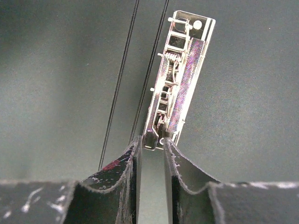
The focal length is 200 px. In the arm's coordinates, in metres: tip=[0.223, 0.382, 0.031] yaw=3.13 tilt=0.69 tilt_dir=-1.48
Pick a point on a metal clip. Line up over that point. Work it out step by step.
Metal clip: at (178, 79)
Going straight down, the gripper lands at: (154, 137)
Error right in the picture ≈ 0.016 m
Error up in the picture ≈ 0.045 m
Picture right, in the arm's axes = (cos(yaw), sin(yaw)) = (cos(3.13), sin(3.13)) = (-1.000, 0.012)
Picture up, in the arm's axes = (-sin(yaw), cos(yaw)) = (-0.012, -1.000)
Move = error right × picture right + error up × picture up = 0.016 × (-1.000, 0.012) + 0.045 × (-0.012, -1.000) = (-0.017, -0.045) m
Target = tip + move = (0.223, 0.382) + (-0.017, -0.045) = (0.206, 0.337) m
Distance to move = √((-0.017)² + (-0.045)²) = 0.048 m
Lined up before moving (within 0.02 m)? 0.048 ≥ 0.02, so no
